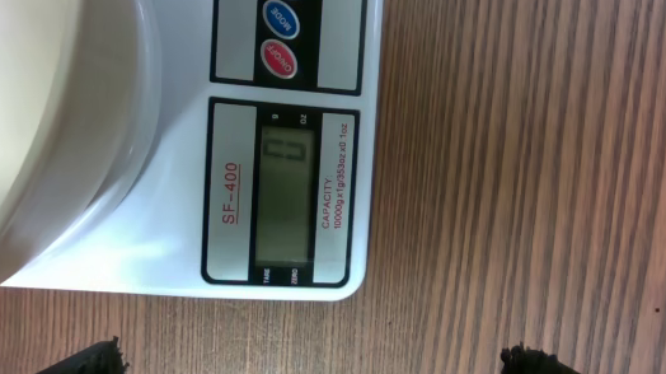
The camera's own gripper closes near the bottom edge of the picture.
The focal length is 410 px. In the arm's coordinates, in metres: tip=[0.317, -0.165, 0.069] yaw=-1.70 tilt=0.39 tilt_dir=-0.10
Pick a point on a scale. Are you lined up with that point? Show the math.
Scale: pixel (238, 224)
Going straight down, the gripper lands at: (324, 298)
Error right in the image ≈ -0.031 m
Error up in the image ≈ 0.028 m
Image right, in the arm's axes = (cos(yaw), sin(yaw)) = (cos(-1.70), sin(-1.70)) = (-0.129, -0.992)
Image up, in the arm's axes = (-sin(yaw), cos(yaw)) = (0.992, -0.129)
Move = error right × image right + error up × image up = -0.031 × (-0.129, -0.992) + 0.028 × (0.992, -0.129) = (0.032, 0.027) m
Goal = tip + move = (0.317, -0.165) + (0.032, 0.027) = (0.349, -0.138) m
Distance to move = √(0.032² + 0.027²) = 0.042 m
Lined up (within 0.02 m)? 0.042 ≥ 0.02, so no
